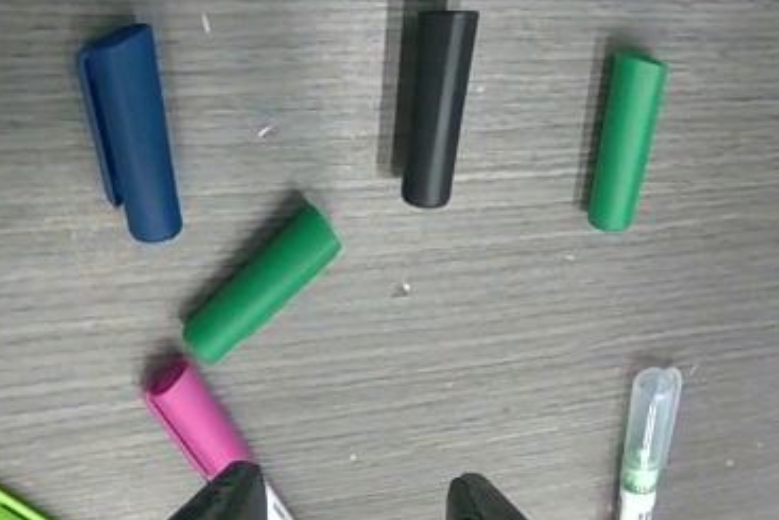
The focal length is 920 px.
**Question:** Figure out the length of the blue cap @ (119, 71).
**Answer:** It measures roughly 41mm.

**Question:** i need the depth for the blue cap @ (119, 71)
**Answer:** The depth is 163mm.

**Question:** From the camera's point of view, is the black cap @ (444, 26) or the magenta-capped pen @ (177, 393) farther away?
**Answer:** The magenta-capped pen lies farther out.

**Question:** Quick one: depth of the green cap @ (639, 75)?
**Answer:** Roughly 198mm.

